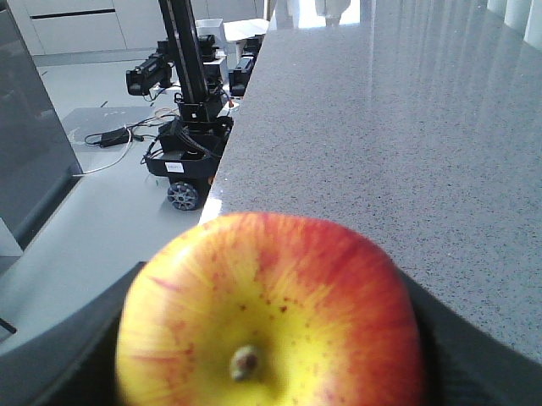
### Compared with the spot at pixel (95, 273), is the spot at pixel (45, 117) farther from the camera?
yep

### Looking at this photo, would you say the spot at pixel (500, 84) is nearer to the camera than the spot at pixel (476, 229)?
nope

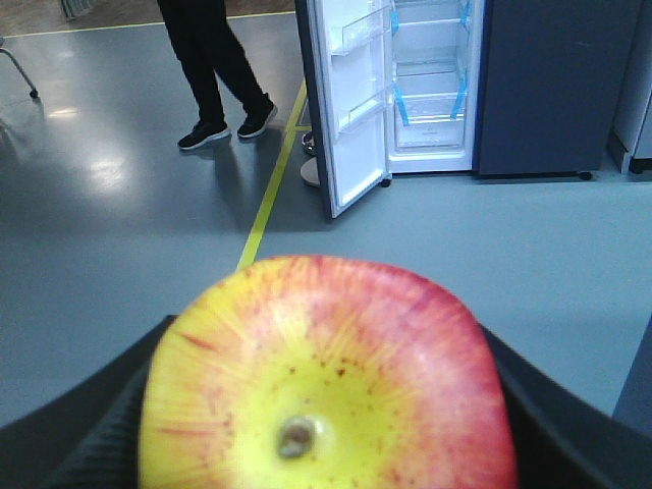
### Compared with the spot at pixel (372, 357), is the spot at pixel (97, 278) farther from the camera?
yep

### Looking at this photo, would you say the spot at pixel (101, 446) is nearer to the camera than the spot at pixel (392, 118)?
yep

